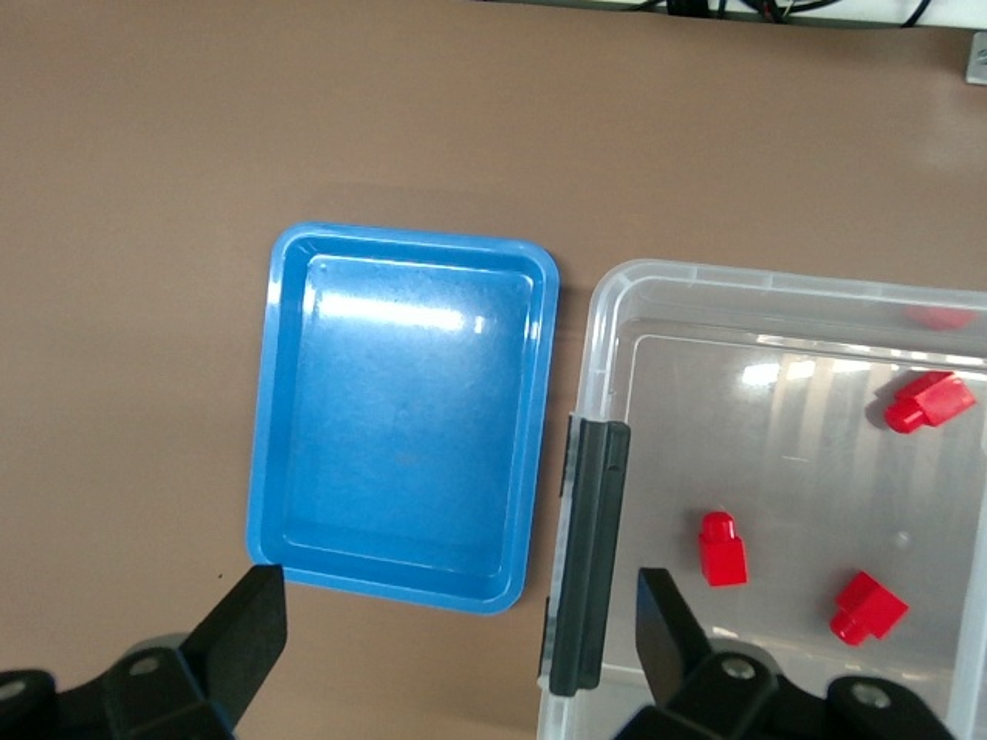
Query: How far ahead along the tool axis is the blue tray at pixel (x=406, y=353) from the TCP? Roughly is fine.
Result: The blue tray at pixel (x=406, y=353) is 0.40 m ahead.
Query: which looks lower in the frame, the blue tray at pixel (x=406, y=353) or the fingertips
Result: In the frame, the fingertips appear lower than the blue tray at pixel (x=406, y=353).
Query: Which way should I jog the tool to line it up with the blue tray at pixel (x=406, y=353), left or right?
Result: Pretty sure it's left.
